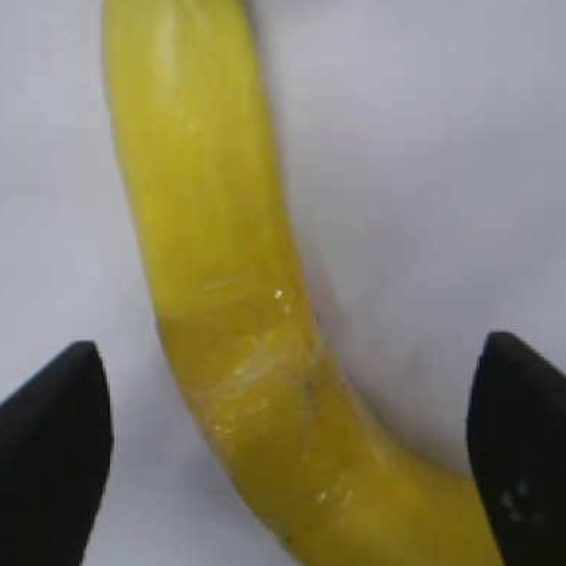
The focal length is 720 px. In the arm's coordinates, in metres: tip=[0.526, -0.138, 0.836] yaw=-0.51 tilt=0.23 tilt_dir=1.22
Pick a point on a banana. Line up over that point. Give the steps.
Banana: pixel (241, 321)
Going straight down, the gripper lands at: (295, 368)
Error right in the image ≈ -0.010 m
Error up in the image ≈ 0.009 m
Image right, in the arm's axes = (cos(yaw), sin(yaw)) = (cos(-0.51), sin(-0.51)) = (0.873, -0.488)
Image up, in the arm's axes = (-sin(yaw), cos(yaw)) = (0.488, 0.873)
Move = error right × image right + error up × image up = -0.010 × (0.873, -0.488) + 0.009 × (0.488, 0.873) = (-0.004, 0.013) m
Goal = tip + move = (0.526, -0.138) + (-0.004, 0.013) = (0.522, -0.125) m
Distance to move = √((-0.004)² + 0.013²) = 0.014 m
Already lined up (within 0.02 m)? 0.014 < 0.02, so yes
